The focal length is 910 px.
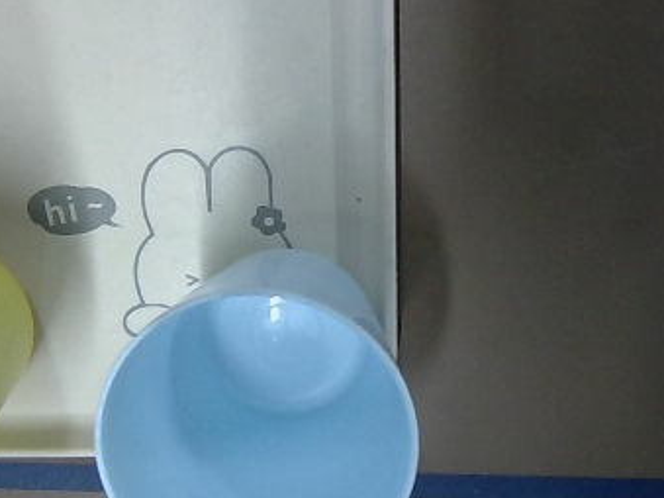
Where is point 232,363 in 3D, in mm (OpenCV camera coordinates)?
(-33, 38, 299)

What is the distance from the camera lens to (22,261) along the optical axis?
29.8 centimetres

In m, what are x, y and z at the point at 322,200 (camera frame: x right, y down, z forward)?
(-0.003, -0.015, 0.289)

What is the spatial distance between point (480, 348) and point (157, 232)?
0.369 feet

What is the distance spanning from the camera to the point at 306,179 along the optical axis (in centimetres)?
28.8

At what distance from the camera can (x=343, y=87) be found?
0.280 m

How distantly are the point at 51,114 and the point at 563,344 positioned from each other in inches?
7.10

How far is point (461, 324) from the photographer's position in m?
0.299

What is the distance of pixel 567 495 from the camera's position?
311 mm

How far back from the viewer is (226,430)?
0.279 m

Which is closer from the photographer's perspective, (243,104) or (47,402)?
(243,104)

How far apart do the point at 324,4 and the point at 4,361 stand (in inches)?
5.56

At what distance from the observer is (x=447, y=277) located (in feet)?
0.970

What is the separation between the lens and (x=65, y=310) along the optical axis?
302 mm

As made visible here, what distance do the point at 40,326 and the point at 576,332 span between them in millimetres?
177

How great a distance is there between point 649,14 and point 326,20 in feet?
0.322

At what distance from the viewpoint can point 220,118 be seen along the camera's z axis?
0.934 feet

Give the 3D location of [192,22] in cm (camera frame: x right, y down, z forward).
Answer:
(-4.3, -7.0, 27.8)

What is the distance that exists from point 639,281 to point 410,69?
101 mm

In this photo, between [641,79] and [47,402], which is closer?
[641,79]

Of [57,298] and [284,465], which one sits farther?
[57,298]
